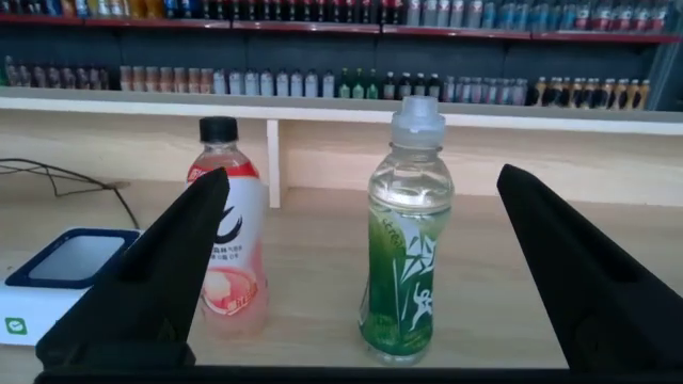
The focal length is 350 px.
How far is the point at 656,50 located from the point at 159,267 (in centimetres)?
225.5

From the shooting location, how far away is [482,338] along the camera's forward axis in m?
0.345

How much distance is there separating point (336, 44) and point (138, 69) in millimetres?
950

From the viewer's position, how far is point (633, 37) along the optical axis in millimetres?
1493

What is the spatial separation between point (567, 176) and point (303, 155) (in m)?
0.467

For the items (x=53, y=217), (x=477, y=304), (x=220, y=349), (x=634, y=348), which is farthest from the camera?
(x=53, y=217)

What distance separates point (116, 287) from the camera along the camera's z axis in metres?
0.072

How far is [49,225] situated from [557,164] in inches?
32.32

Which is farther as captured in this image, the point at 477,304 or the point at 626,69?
the point at 626,69

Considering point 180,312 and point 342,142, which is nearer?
point 180,312

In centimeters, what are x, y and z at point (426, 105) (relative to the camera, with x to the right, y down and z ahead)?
(5.8, -5.9, 23.6)

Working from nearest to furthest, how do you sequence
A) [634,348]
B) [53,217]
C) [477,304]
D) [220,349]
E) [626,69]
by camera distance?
[634,348], [220,349], [477,304], [53,217], [626,69]

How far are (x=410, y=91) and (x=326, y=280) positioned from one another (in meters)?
1.411

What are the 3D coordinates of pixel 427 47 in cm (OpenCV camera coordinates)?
(41.9, -70.1, 168.1)

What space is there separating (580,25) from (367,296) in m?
1.791

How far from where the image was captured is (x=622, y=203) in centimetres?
62.7

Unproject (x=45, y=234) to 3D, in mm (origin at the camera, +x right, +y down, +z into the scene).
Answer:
(-422, 61, 491)

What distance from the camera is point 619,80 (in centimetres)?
168.0

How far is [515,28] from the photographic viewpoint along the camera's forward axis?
1.535 m

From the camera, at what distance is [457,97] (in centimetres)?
161.3

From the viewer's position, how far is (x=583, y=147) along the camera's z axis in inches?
22.99

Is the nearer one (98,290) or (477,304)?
(98,290)

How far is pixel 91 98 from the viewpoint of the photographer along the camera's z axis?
558 mm
